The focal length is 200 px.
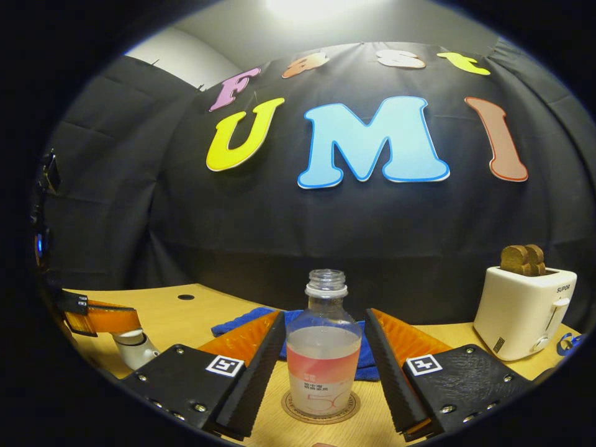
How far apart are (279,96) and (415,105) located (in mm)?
427

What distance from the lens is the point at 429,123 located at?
329 mm

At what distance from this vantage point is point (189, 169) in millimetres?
664

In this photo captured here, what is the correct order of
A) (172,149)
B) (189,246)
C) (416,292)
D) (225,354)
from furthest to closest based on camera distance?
(172,149)
(189,246)
(416,292)
(225,354)

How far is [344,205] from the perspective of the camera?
1.324 feet

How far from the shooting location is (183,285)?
0.714m

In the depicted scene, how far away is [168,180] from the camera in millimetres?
740

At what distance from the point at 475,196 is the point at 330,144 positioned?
351 millimetres

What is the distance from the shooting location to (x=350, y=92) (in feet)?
1.412

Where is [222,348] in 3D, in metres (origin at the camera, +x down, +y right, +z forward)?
(0.066, -0.039, 0.072)

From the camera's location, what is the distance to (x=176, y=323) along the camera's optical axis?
345 millimetres

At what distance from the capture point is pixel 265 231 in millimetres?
492

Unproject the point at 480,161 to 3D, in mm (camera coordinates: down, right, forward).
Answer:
(-162, 386, 270)

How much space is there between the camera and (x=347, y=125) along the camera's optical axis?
0.416 meters

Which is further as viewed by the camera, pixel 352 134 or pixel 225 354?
pixel 352 134

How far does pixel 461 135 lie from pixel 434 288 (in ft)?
1.311

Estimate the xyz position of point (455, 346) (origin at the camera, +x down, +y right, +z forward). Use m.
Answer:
(0.262, 0.280, 0.209)

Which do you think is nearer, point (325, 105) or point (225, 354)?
point (225, 354)

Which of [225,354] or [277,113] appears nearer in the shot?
[225,354]

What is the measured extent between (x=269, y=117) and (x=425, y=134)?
1.426 feet

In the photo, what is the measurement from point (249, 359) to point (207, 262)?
2.005ft

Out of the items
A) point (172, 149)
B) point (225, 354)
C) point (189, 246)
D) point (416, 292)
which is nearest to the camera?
point (225, 354)

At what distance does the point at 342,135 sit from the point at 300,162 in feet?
0.418
